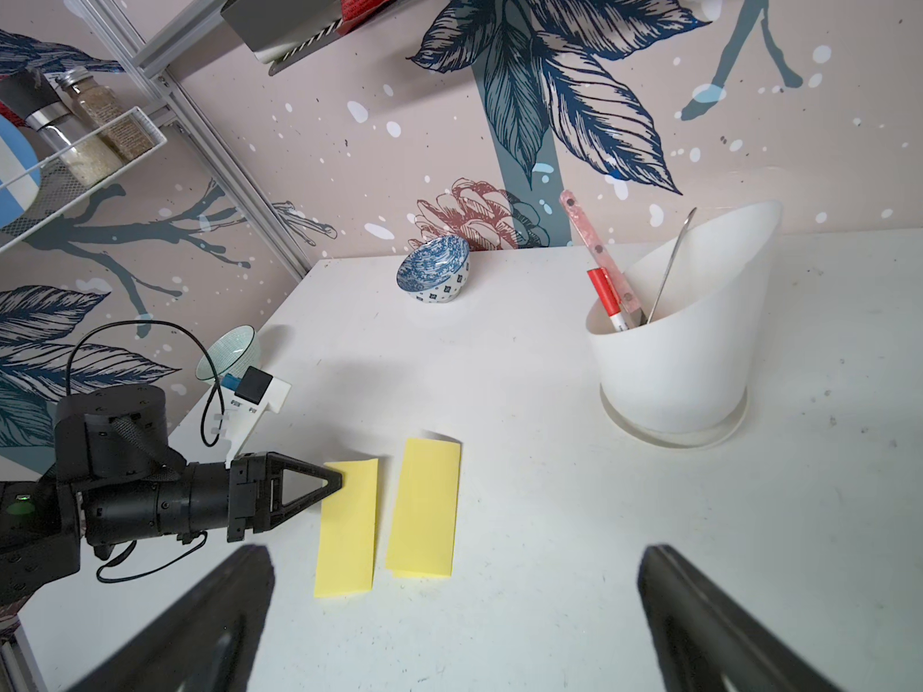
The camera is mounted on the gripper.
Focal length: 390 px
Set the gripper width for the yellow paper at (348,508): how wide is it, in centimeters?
5.7 centimeters.
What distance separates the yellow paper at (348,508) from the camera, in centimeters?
40.7 centimeters.
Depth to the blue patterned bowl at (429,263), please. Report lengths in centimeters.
62.9 centimeters.
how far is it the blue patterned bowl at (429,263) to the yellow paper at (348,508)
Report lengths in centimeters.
36.6 centimeters.
